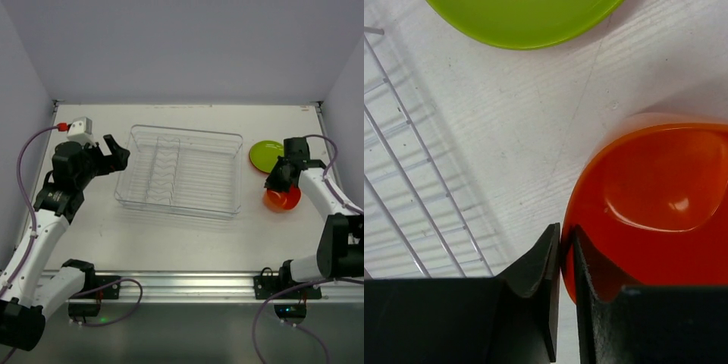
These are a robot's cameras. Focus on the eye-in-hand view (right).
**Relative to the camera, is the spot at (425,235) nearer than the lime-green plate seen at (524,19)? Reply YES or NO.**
NO.

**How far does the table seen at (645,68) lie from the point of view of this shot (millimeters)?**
168 millimeters.

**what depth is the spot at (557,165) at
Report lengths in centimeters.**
21.1 centimeters.

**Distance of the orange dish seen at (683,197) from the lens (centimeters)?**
18.3 centimeters.

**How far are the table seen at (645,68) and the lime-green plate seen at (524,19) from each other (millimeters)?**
72 millimeters.

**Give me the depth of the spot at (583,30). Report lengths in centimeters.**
14.1 centimeters.

